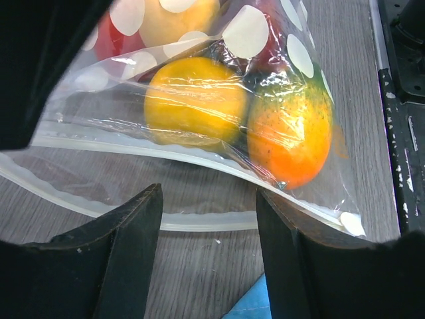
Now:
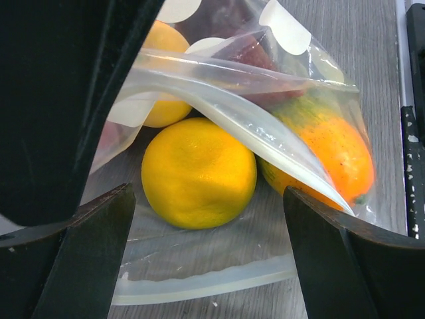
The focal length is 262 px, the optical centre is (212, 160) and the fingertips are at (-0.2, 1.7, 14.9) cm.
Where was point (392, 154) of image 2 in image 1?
[372, 109]
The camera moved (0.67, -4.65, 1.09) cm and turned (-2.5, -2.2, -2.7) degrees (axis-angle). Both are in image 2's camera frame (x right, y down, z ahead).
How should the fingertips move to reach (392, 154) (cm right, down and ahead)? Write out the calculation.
In image 1: (372, 109)
Lens distortion: small
Without the rotation = (372, 109) rotated by (2.5, 2.2, 2.7) degrees = (390, 104)
Parallax in y = 104 - 154 = -50 px
Pixels from centre = 104 - 160 = -56 px
Depth = (focal length · move down - pixels from centre · move ahead) / parallax = (262 · (-4.65) - (-56) · 1.09) / (-50) = (-1218.3 - (-61.04)) / (-50) = -1157.26 / (-50) = 23.1 cm
Right of the camera ≈ 16.0 cm
Down from the camera ≈ -0.5 cm
Offset = (right, down, depth) - fingertips = (16.0, -0.5, 23.1) - (-0.2, 1.7, 14.9) = (16.2, -2.2, 8.2) cm
If I closed now, would that point be between the fingertips? no
